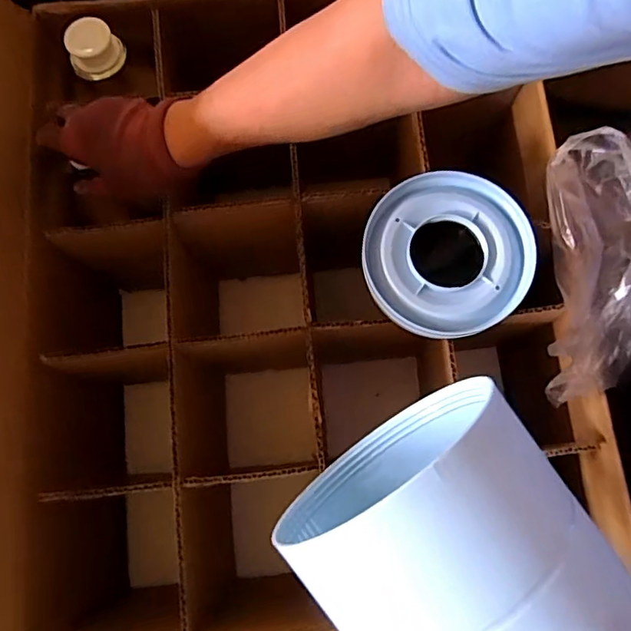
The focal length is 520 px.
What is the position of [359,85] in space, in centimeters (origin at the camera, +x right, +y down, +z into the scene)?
(2.7, -14.2, 32.4)

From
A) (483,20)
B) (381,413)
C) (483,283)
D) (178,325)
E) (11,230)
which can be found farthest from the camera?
(381,413)

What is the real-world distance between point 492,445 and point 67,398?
480mm

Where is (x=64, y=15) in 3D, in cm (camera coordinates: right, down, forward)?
(-24.0, -28.8, 50.2)

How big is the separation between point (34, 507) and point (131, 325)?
0.753 ft

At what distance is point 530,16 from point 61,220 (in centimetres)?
42.4

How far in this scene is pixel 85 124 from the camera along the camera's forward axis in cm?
41.4

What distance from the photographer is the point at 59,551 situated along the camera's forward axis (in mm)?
484

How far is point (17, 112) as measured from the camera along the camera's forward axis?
47.2 cm

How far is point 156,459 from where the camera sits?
0.668 metres

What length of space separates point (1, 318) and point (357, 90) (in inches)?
16.05

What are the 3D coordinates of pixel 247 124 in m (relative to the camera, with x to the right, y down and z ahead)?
(-0.048, -0.135, 0.371)

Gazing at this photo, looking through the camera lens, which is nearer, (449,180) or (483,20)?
(483,20)

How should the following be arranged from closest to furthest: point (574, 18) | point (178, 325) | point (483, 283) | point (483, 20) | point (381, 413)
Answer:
1. point (574, 18)
2. point (483, 20)
3. point (483, 283)
4. point (178, 325)
5. point (381, 413)

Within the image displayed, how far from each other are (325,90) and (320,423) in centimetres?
24.5

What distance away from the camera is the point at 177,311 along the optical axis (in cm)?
45.3

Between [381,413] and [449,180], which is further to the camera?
[381,413]

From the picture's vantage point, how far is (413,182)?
0.424m

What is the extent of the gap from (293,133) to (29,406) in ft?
1.271

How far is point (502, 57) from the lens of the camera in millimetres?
261

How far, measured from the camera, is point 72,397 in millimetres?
563

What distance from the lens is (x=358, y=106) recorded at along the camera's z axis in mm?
337
